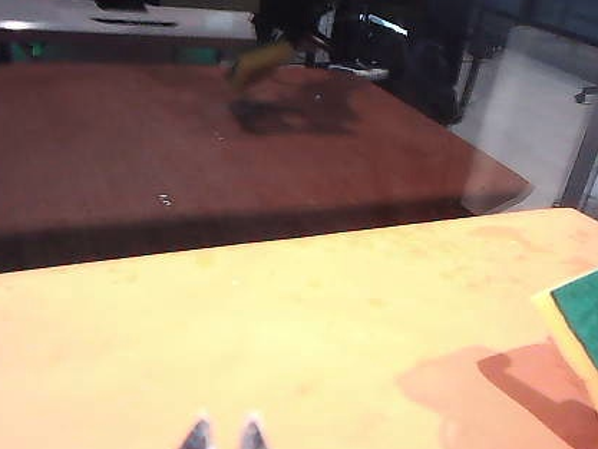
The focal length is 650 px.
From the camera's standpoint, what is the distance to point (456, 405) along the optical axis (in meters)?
0.43

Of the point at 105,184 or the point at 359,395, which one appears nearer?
the point at 359,395

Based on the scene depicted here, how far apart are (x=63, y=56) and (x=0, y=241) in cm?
54.4

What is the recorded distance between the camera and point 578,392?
45.9cm

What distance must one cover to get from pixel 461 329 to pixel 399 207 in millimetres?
221

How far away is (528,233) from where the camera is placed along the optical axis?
0.67 metres

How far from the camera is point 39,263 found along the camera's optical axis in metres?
0.52

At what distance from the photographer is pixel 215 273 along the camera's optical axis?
523mm

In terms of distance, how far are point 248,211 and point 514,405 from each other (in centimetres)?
30.5

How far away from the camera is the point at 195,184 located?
671mm

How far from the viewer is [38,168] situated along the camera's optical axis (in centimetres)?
64.7

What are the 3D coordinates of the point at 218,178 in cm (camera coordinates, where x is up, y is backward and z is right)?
(4.9, -68.9, -8.6)

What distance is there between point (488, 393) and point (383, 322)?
91 millimetres

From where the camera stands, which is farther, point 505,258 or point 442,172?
point 442,172

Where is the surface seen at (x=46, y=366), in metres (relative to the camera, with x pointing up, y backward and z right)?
(-0.087, -0.407, -0.155)

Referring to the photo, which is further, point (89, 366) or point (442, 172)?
point (442, 172)

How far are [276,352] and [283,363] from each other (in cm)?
1.2

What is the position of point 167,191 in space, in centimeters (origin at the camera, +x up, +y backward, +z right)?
(3.3, -64.8, -13.2)

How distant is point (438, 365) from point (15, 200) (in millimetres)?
394

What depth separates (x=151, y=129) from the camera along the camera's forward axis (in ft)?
2.58

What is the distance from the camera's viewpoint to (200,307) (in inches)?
18.89

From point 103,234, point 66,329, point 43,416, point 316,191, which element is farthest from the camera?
point 316,191

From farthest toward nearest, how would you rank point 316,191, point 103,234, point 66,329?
point 316,191
point 103,234
point 66,329
